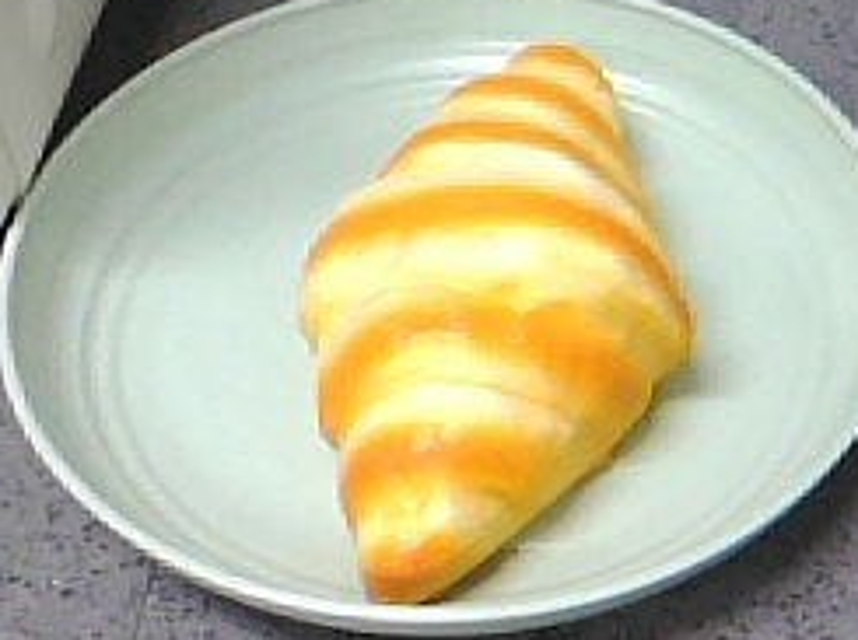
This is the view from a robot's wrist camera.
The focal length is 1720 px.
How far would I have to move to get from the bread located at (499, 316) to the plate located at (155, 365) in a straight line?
3.6 in
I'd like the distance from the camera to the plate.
15.2 in
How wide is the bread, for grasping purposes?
2.9 in
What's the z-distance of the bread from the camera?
13.3 in
